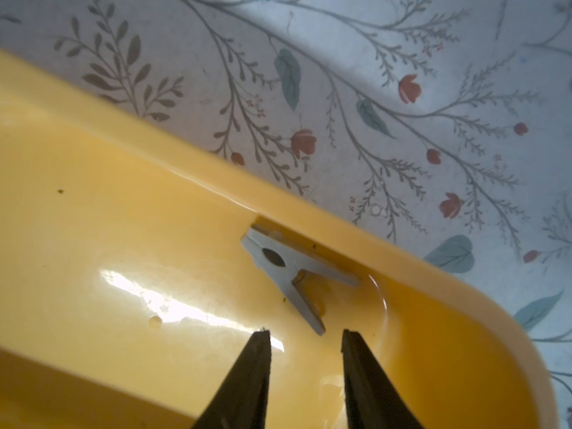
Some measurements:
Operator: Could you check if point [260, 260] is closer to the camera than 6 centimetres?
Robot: no
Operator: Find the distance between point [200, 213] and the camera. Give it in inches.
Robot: 4.4 inches
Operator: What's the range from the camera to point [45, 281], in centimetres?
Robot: 11.9 centimetres
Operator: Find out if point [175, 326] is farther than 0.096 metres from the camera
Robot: yes
